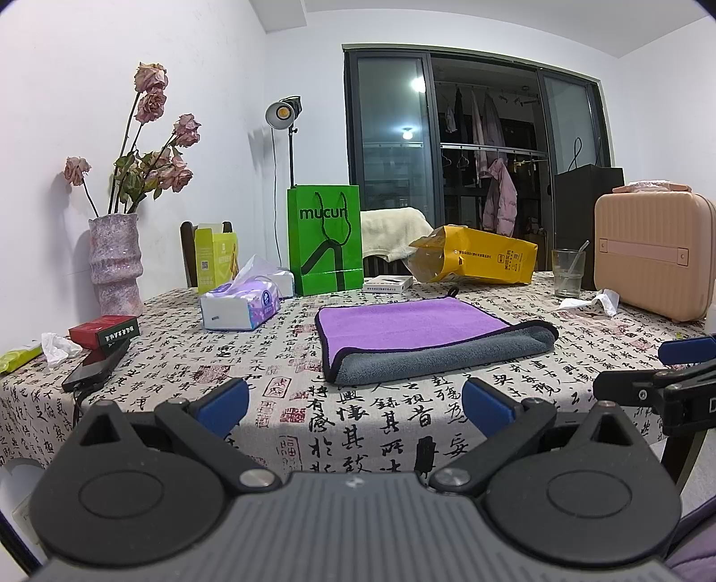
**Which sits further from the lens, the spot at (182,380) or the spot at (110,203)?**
the spot at (110,203)

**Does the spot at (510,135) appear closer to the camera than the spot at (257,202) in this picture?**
nope

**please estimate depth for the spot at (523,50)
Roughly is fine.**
1.9 m

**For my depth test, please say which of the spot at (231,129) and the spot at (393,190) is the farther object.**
the spot at (393,190)

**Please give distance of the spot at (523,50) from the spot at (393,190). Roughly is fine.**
1.7 m

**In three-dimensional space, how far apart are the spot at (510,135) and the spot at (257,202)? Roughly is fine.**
3.2 m

